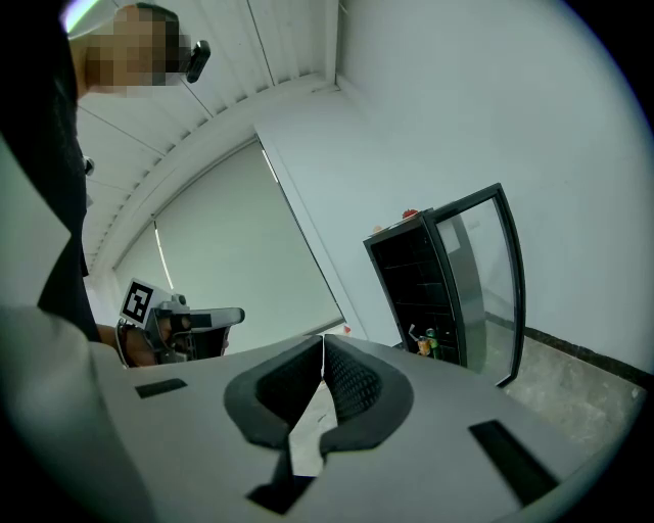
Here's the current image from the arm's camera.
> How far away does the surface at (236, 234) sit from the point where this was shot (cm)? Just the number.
134.9
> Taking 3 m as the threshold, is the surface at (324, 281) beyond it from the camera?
No
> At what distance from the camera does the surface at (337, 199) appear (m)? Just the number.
1.184
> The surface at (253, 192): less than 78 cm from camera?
No
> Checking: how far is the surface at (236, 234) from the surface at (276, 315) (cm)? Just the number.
85.9
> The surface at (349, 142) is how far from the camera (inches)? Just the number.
46.1
